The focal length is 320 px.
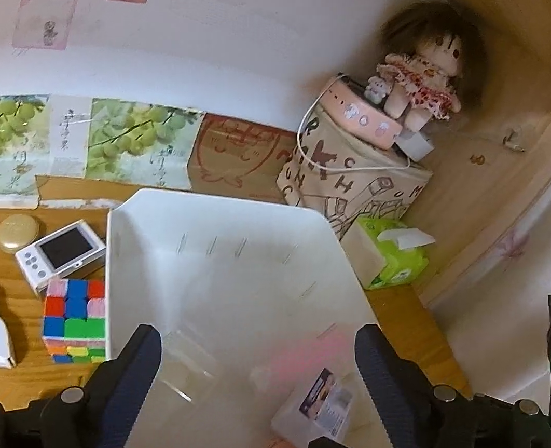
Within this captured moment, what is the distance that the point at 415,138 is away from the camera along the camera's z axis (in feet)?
1.439

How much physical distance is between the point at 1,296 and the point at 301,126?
1.503 feet

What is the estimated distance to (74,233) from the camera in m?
0.280

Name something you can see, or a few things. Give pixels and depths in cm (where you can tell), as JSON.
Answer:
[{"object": "gold compact", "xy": [18, 231], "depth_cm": 25.6}, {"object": "colour cube", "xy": [76, 320], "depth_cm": 19.7}, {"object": "doll", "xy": [421, 76], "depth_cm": 37.8}, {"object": "green tissue pack", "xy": [392, 257], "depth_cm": 42.9}, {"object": "pink hair roller", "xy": [306, 356]}, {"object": "white bin", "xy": [223, 231], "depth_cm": 35.1}]

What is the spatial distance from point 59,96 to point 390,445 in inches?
21.16

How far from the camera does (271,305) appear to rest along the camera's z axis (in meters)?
0.358

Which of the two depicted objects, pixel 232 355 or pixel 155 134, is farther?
pixel 155 134

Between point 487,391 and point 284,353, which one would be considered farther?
point 487,391

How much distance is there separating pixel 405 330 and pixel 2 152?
0.639 m

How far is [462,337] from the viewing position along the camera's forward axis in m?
0.440

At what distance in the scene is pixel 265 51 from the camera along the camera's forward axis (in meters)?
0.379

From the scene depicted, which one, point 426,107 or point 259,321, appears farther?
point 426,107

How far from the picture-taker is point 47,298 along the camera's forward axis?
195 mm

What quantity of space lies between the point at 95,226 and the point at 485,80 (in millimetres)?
582

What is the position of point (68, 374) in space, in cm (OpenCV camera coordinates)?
(-17.5, 12.5, 20.6)

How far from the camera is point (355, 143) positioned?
38.9cm

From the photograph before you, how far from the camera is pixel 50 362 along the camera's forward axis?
204 mm

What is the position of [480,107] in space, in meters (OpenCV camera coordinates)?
(0.320, -0.186, 0.399)
